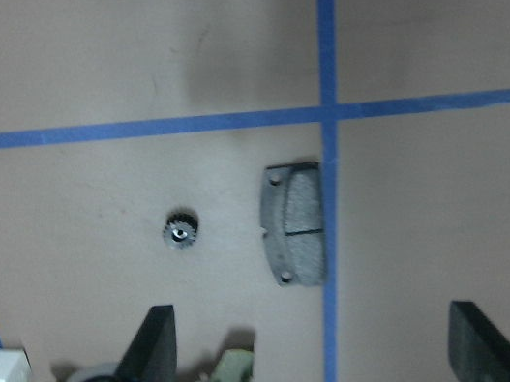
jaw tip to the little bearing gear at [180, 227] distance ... 16.3 cm
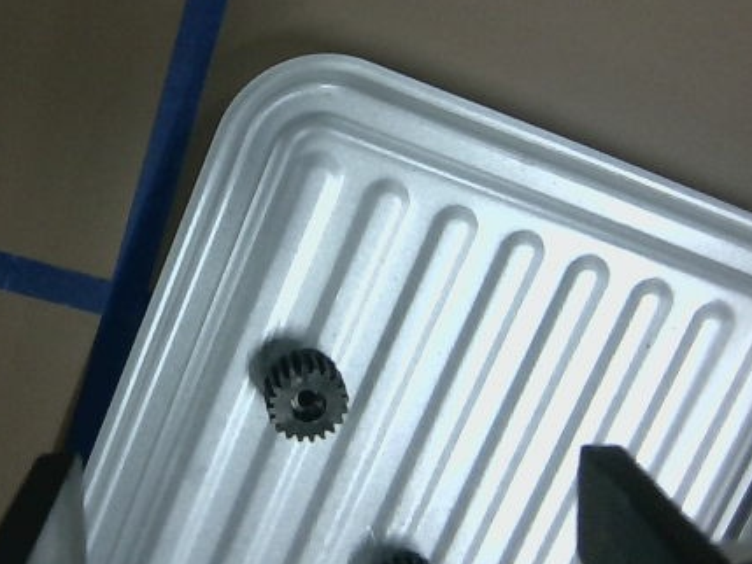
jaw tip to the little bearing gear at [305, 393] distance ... 5.5 cm
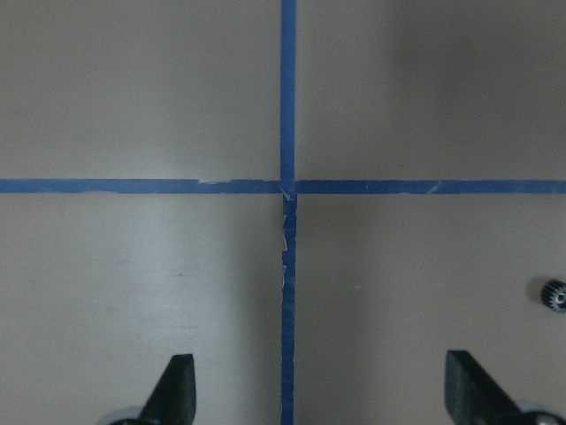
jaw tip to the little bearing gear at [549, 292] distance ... 22.6 cm
